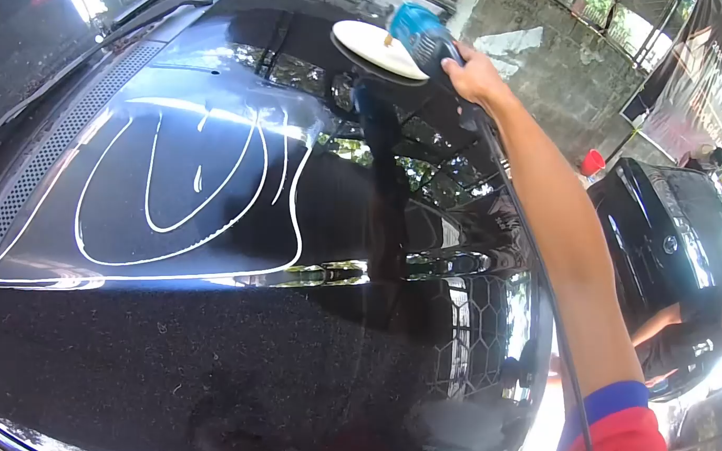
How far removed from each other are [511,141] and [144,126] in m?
0.430

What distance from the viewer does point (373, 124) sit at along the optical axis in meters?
0.625

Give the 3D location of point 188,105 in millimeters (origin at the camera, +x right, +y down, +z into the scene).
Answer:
(-222, -158, 356)

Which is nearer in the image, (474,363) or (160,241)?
(160,241)

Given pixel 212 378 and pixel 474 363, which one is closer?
pixel 212 378

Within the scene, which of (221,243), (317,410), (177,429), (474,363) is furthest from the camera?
(474,363)

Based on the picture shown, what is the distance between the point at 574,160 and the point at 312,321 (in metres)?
3.574

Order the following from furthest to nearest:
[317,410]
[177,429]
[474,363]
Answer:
[474,363]
[317,410]
[177,429]

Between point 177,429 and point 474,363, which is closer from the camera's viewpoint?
point 177,429

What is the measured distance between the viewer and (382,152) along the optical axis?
0.596 m

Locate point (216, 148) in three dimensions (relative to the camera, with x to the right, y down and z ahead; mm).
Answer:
(-168, -91, 343)

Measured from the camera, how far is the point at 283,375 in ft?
0.822

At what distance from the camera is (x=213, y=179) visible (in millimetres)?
322

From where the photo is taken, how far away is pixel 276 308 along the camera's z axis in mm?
277

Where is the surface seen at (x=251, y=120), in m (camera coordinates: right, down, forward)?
(-0.139, -0.135, 0.382)

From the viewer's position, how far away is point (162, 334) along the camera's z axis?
0.724 ft

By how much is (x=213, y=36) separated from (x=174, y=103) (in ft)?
0.700

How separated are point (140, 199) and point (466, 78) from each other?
416 millimetres

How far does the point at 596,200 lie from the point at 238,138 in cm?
196.7

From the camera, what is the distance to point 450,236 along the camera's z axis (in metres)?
1.547

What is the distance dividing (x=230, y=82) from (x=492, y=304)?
83.6cm

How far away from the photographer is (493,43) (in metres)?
2.062

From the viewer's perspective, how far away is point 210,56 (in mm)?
428
